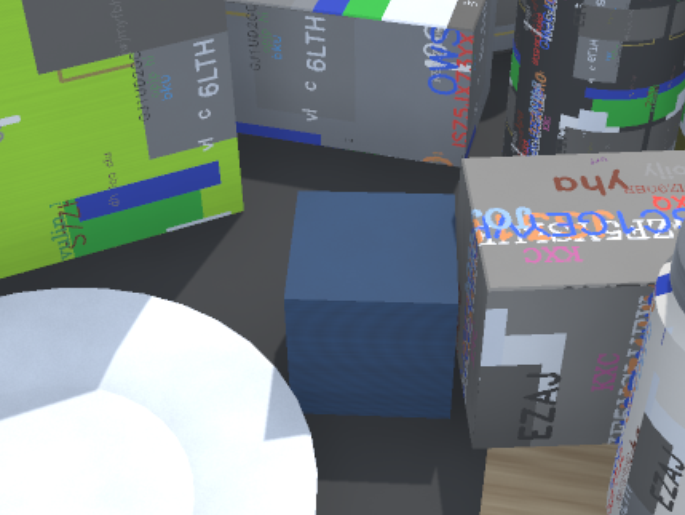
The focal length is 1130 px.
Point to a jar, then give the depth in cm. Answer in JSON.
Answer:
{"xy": [607, 18], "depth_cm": 39.9}

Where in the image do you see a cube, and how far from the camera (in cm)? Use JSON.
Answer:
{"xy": [372, 304], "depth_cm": 36.9}

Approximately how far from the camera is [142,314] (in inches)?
16.83

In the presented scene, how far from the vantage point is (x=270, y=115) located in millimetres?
525

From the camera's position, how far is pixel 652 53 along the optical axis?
40.9 centimetres

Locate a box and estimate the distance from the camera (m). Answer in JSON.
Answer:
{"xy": [360, 45], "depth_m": 0.486}

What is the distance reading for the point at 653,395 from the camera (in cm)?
31.1

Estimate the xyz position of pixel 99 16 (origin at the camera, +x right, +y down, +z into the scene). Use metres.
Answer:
(-0.089, -0.088, 0.407)

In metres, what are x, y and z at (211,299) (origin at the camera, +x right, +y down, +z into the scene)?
(-0.053, 0.017, 0.452)

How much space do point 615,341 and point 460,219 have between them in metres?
0.07

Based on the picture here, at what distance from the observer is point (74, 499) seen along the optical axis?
0.38 meters

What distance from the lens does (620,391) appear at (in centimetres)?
37.5

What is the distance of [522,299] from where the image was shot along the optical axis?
1.133ft

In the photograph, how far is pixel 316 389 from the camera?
0.40 m

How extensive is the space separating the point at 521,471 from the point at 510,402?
0.03 metres
